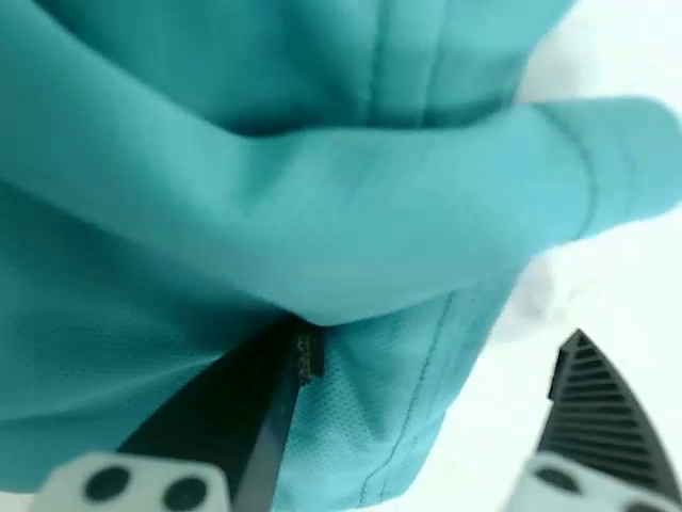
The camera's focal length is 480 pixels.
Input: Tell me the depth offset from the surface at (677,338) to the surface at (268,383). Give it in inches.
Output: -1.0 inches
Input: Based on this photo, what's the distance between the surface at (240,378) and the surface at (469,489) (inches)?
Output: 4.9 inches
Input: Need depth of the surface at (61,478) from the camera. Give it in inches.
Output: 2.8 inches
